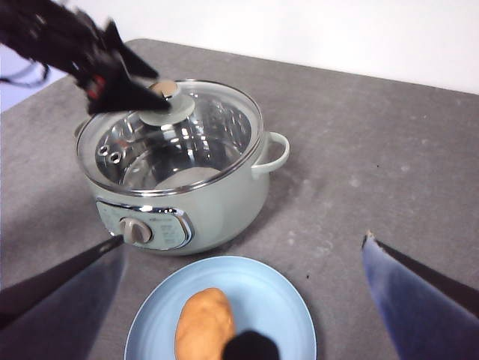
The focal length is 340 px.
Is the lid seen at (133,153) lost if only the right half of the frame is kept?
yes
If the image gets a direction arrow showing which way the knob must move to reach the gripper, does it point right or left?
right
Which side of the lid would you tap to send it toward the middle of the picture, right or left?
left
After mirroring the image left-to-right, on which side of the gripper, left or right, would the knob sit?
right
